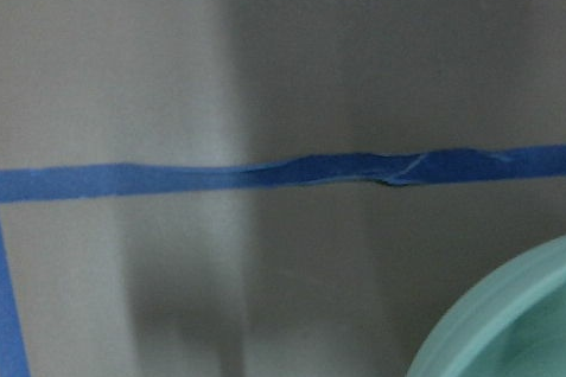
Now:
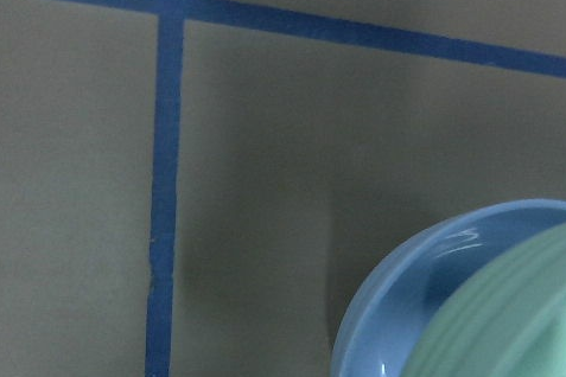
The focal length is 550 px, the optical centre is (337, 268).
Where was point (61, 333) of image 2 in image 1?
out of view
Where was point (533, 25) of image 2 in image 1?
out of view
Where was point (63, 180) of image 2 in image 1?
out of view
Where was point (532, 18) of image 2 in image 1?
out of view
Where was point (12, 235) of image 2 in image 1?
out of view
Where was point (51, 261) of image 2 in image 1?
out of view
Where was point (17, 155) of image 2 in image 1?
out of view
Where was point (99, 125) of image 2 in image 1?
out of view
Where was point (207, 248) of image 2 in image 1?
out of view
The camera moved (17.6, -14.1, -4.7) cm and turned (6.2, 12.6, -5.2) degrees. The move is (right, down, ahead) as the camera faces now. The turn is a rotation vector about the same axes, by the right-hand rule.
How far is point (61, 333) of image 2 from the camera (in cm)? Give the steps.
Same point in image 1: out of view, so can't triangulate
Depth by eye ≈ 22.7 cm
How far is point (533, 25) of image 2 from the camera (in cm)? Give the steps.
Same point in image 1: out of view, so can't triangulate
Depth by eye ≈ 26.3 cm
